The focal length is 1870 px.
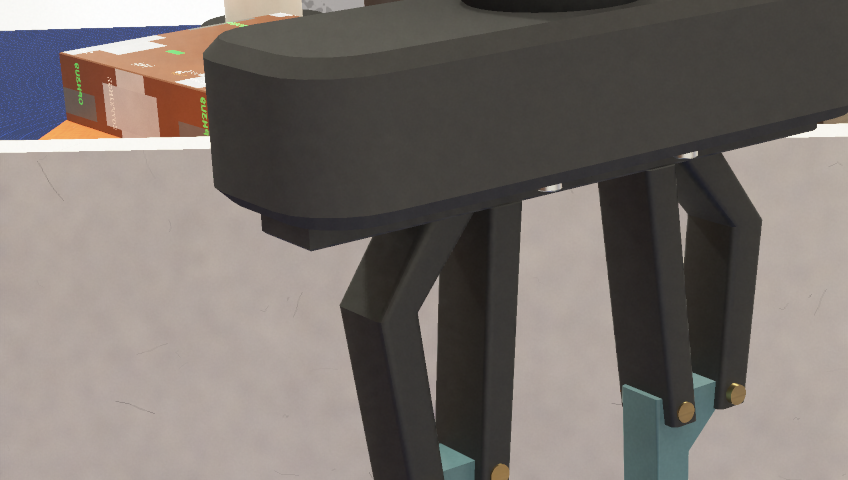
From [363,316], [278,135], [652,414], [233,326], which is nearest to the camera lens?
[278,135]

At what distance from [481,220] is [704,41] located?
0.178ft

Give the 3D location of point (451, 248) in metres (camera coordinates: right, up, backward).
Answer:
(0.005, -0.002, -0.351)

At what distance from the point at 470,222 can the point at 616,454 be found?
1.297 ft

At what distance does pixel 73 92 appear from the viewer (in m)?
1.37

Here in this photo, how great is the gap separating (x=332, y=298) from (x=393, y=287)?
393 millimetres

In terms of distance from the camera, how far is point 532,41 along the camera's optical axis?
332 millimetres

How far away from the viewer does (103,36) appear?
602.3 centimetres

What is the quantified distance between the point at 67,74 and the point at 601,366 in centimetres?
73.9

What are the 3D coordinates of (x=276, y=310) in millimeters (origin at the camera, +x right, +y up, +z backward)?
(-59, -28, -743)

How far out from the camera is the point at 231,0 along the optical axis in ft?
4.99

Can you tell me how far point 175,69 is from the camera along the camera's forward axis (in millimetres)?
1284

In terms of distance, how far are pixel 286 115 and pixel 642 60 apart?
0.07 meters

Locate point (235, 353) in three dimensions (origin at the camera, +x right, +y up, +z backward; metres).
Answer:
(-0.076, -0.046, -0.752)

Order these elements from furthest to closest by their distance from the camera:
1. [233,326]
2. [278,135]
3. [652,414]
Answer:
[233,326]
[652,414]
[278,135]

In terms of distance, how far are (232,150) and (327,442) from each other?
1.428ft

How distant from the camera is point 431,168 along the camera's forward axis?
0.32 metres

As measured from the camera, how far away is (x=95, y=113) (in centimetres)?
134.5

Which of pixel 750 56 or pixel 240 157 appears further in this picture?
pixel 750 56

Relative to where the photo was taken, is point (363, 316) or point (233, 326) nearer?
point (363, 316)

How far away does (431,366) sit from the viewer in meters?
0.74

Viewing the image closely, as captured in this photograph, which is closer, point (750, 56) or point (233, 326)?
point (750, 56)

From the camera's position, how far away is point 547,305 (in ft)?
2.38
